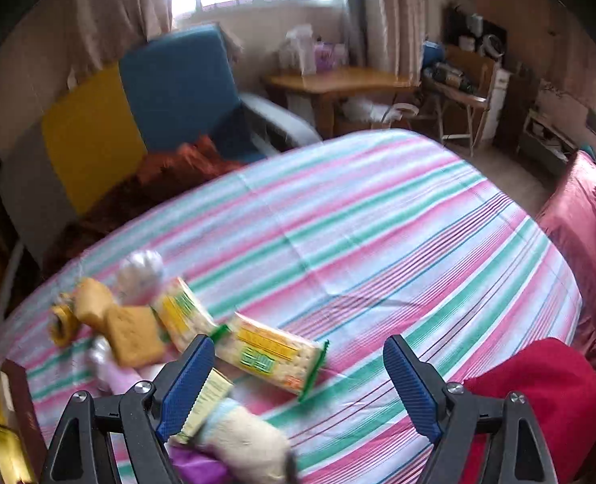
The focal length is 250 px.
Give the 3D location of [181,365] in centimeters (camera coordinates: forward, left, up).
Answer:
(8.1, 4.6, -4.8)

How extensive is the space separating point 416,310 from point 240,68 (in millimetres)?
1208

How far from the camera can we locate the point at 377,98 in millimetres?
865

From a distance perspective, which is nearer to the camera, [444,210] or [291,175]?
[444,210]

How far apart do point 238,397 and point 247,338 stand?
60 mm

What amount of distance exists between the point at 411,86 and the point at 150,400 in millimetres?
1137

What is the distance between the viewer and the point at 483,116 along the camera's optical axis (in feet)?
4.109

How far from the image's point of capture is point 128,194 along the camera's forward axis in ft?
1.970

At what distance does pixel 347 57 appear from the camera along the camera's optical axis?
102.9 centimetres

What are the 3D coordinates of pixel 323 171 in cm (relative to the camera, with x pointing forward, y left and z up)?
(40.6, -4.2, 12.0)

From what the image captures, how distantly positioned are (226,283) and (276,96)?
3.531 feet

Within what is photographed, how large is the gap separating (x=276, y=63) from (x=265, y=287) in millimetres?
1198

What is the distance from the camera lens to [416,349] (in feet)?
0.667

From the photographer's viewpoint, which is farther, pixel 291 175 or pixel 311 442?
pixel 291 175

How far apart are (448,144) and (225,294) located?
1812 mm

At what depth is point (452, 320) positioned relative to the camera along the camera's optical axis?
215 mm

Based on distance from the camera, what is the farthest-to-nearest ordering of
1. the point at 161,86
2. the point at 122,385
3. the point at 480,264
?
the point at 161,86 → the point at 480,264 → the point at 122,385

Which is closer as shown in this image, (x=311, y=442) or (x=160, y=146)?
(x=311, y=442)

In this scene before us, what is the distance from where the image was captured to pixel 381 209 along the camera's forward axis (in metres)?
0.336

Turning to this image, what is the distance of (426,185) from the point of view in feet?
1.206

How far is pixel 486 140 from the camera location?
4.758 ft

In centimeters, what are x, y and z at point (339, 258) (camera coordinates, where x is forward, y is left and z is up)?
(28.7, -4.9, -1.9)

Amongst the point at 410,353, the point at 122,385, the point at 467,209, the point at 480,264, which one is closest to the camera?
the point at 410,353
